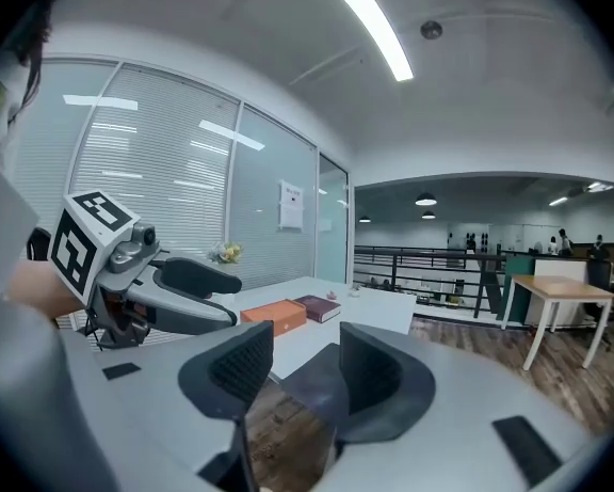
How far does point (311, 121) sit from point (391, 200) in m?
4.292

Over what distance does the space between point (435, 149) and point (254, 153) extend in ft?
8.305

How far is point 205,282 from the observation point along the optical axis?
0.596ft

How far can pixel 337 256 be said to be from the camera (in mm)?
2415

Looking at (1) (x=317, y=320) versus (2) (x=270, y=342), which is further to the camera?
(1) (x=317, y=320)

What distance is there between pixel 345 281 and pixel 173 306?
2678 mm

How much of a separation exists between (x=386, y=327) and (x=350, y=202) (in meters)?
2.307

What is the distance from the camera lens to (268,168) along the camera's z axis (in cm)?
135.1

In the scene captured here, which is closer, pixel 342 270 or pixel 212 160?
pixel 212 160

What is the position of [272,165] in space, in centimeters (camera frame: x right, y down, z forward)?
(-32.1, -74.3, 138.6)

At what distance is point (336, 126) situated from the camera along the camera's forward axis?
223.4cm

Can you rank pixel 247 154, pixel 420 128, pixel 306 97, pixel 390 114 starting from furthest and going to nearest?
pixel 390 114
pixel 420 128
pixel 306 97
pixel 247 154

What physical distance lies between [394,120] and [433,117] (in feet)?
2.106

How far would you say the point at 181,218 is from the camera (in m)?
0.874

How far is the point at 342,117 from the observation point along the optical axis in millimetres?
2328

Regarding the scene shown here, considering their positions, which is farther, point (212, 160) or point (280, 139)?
point (280, 139)

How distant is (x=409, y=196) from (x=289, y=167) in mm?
4749

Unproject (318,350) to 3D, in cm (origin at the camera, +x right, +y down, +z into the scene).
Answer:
(3.8, 34.6, 48.0)

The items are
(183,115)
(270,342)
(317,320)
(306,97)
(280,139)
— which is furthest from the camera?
(306,97)

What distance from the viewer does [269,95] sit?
1290 mm

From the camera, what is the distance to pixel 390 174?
2302mm

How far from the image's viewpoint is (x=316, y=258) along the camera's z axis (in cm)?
192.5

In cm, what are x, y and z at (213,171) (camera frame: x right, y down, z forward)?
(-67.1, -53.7, 100.1)
